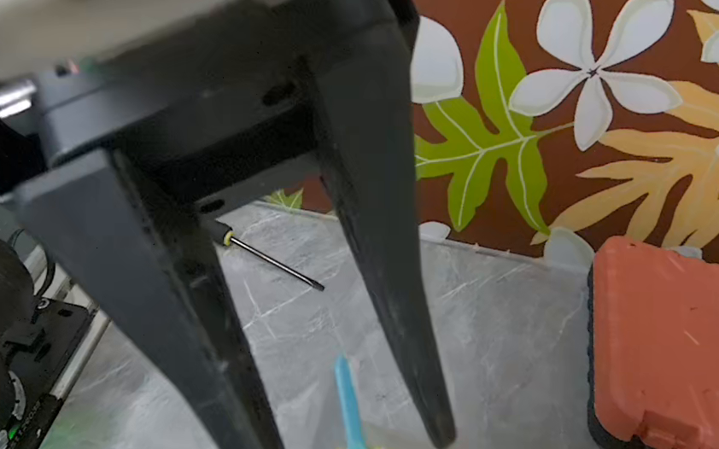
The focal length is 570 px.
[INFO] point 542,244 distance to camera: 63 centimetres
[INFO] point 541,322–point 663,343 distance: 10 centimetres
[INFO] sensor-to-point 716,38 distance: 47 centimetres
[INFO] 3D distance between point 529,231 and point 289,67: 55 centimetres
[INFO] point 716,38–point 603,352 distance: 26 centimetres
